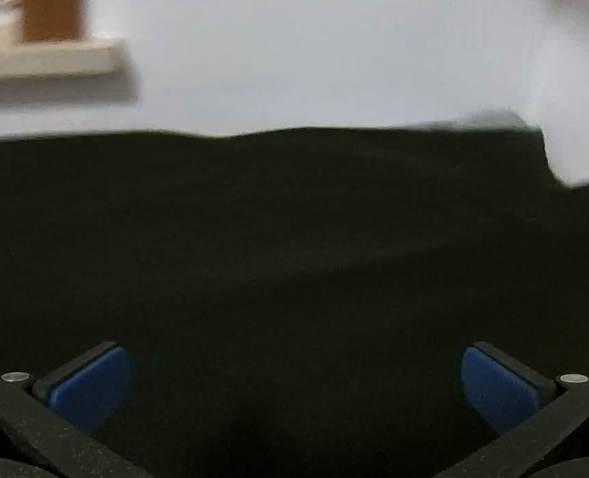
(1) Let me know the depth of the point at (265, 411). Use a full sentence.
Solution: In camera coordinates, the point at (265, 411) has a depth of 27.8 cm.
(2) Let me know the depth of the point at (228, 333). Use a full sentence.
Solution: In camera coordinates, the point at (228, 333) has a depth of 31.6 cm.
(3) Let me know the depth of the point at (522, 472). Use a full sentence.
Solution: In camera coordinates, the point at (522, 472) has a depth of 6.2 cm.
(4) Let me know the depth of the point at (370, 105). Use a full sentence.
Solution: In camera coordinates, the point at (370, 105) has a depth of 61.7 cm.
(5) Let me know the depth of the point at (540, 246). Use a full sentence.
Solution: In camera coordinates, the point at (540, 246) has a depth of 41.3 cm.
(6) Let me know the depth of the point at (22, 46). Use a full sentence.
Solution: In camera coordinates, the point at (22, 46) has a depth of 45.0 cm.
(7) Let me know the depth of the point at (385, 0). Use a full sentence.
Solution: From where the picture was taken, the point at (385, 0) is about 54.7 cm away.
